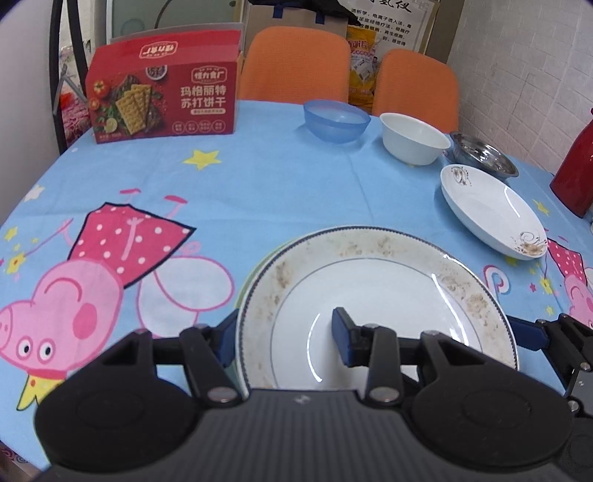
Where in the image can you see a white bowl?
[413, 137]

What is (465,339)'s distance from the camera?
157mm

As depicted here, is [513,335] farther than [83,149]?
No

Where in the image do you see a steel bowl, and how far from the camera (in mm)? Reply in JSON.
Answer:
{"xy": [484, 156], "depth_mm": 416}

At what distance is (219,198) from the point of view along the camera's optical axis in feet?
0.856

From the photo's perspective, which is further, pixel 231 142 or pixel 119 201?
pixel 231 142

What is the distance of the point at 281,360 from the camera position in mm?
139

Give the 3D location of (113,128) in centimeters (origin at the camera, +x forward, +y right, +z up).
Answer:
(30.5, -28.2, 17.3)

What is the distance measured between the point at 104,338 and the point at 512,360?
0.890 ft

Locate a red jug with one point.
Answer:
[575, 171]

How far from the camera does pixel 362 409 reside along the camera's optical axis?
56mm

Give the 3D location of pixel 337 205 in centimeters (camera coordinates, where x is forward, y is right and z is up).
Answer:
(27.9, 3.3, 4.2)

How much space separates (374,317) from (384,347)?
0.272 feet

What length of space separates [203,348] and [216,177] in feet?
0.780

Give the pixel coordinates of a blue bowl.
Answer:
(336, 121)

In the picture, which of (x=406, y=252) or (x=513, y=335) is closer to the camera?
(x=513, y=335)

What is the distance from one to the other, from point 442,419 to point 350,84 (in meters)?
1.312

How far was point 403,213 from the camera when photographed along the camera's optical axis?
28.9 centimetres

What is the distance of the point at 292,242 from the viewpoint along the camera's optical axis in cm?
16.7

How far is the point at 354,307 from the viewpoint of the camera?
0.566ft

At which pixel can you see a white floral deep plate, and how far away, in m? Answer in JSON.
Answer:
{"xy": [493, 211], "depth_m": 0.329}

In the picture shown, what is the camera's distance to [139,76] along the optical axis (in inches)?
10.37

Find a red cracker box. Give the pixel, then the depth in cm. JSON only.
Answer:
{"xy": [163, 93], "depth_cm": 29.1}
